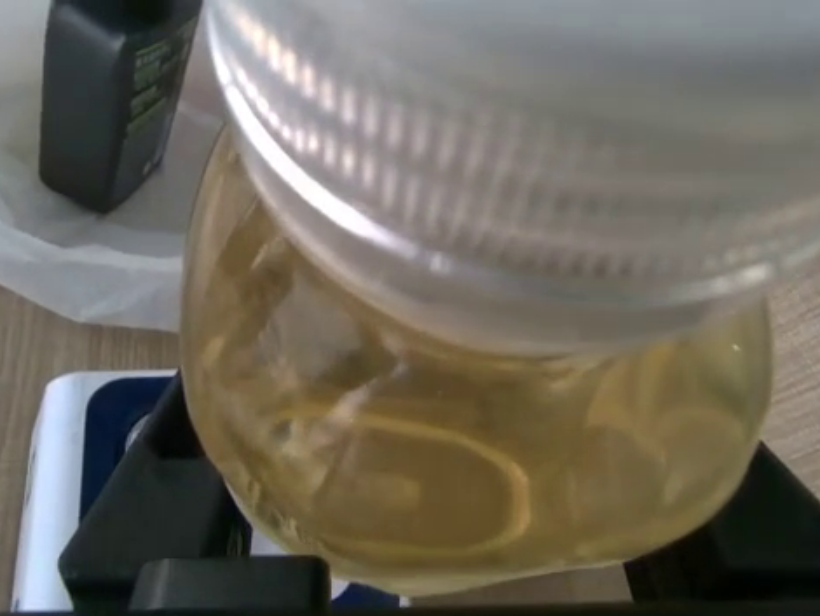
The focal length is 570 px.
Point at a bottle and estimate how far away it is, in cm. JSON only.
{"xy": [116, 41], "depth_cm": 21.7}
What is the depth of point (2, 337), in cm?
21.9
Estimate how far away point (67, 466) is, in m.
0.169
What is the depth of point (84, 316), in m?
0.235
